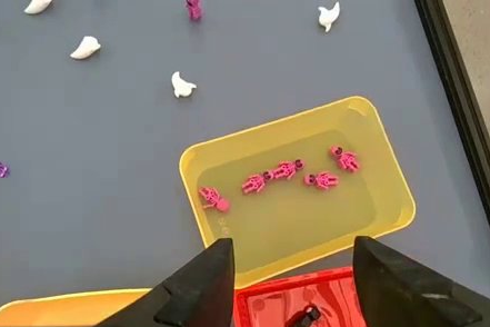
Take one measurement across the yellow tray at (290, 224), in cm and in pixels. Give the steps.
True size ~ 13.7 cm
Edge pixels: (271, 123), (321, 256)
Apparent size = sqrt((321 - 271)**2 + (256 - 123)**2) = 142 px
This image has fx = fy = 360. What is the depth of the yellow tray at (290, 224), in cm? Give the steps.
Depth = focal length * true size / apparent size = 360 * 13.7 / 142 = 34.7 cm
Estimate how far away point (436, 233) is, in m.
0.382
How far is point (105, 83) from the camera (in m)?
0.379
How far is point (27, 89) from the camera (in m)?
0.371
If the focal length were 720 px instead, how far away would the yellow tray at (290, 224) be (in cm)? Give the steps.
Depth = focal length * true size / apparent size = 720 * 13.7 / 142 = 69.5 cm
